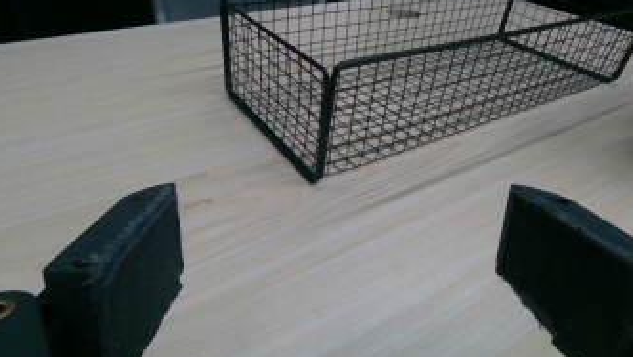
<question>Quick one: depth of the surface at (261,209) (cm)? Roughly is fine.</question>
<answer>around 25 cm</answer>
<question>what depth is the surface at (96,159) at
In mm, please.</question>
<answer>around 284 mm</answer>
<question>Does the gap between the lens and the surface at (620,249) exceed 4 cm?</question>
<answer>yep</answer>
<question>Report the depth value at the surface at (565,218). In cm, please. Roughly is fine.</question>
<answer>around 8 cm</answer>
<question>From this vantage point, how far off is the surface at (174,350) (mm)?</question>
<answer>around 180 mm</answer>
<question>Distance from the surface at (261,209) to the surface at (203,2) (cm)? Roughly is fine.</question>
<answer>around 140 cm</answer>
